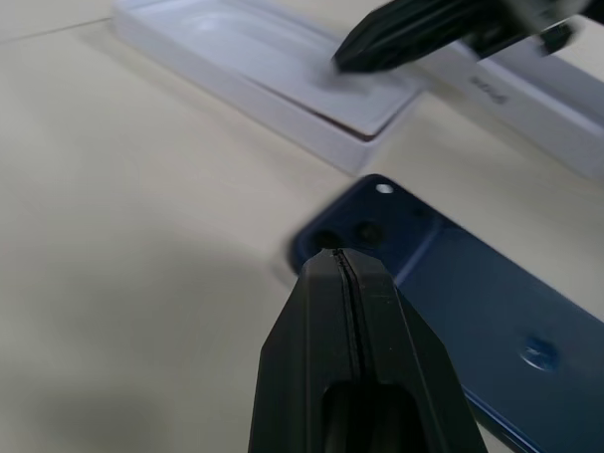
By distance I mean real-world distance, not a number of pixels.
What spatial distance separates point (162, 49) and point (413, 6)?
0.469 feet

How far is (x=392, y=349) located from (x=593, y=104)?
0.340 meters

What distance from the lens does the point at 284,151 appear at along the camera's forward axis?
20.7 centimetres

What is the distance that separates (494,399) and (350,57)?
6.82 inches

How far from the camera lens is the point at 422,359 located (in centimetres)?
6.2

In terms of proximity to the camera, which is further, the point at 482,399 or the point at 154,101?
the point at 154,101

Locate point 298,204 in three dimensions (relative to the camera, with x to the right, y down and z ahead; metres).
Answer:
(-0.002, -0.010, 0.187)

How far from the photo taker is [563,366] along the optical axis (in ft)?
0.519

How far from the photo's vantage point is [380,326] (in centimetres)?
6.4

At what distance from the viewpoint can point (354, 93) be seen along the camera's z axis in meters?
0.245

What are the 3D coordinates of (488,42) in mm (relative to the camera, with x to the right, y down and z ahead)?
(100, -100, 209)

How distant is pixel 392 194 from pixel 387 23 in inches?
3.48

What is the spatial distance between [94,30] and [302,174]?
0.163 m

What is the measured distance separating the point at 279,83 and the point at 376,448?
8.62 inches

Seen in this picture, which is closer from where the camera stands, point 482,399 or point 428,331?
point 428,331

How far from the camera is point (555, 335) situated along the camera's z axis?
0.167 meters

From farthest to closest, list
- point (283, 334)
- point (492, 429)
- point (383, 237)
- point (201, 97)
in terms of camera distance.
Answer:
point (201, 97), point (383, 237), point (492, 429), point (283, 334)

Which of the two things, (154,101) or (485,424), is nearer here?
(485,424)

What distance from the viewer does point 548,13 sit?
19.2 cm

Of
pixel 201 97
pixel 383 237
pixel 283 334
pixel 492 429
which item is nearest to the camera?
pixel 283 334

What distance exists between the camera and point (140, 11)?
10.08 inches

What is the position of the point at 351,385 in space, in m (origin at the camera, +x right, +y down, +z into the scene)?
(0.007, 0.023, 0.057)

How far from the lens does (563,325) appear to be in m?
0.171
